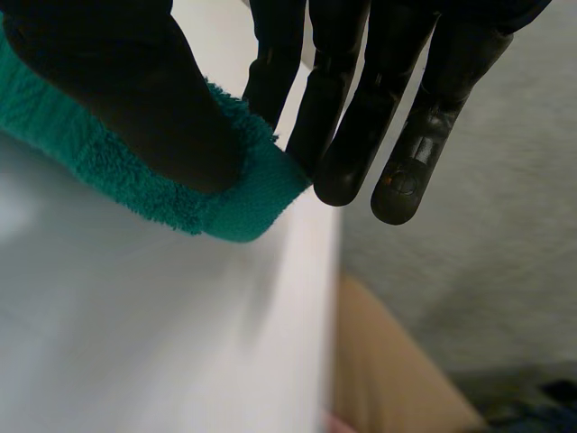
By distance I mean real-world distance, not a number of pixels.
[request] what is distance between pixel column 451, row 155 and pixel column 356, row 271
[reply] approximately 34.4 centimetres
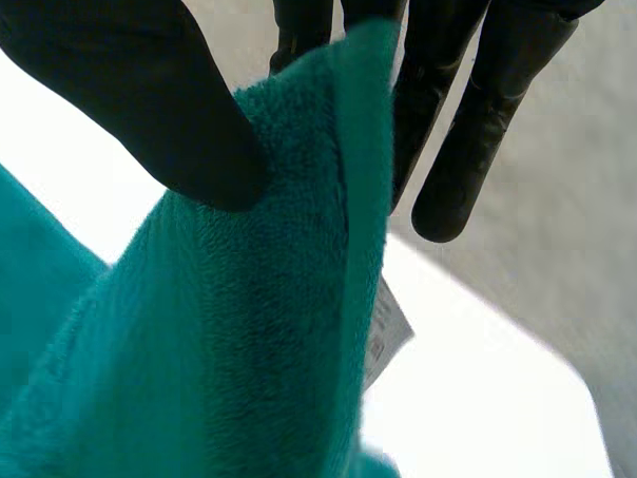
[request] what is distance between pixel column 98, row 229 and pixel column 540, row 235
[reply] approximately 53.5 centimetres
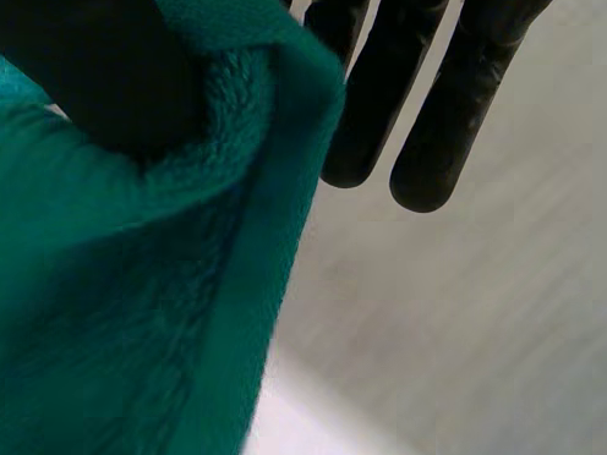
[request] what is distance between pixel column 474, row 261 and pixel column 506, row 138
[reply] approximately 14.3 centimetres
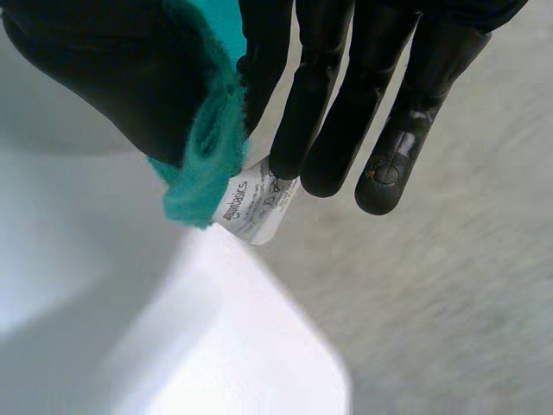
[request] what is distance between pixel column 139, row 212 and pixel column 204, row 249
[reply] approximately 12.2 centimetres
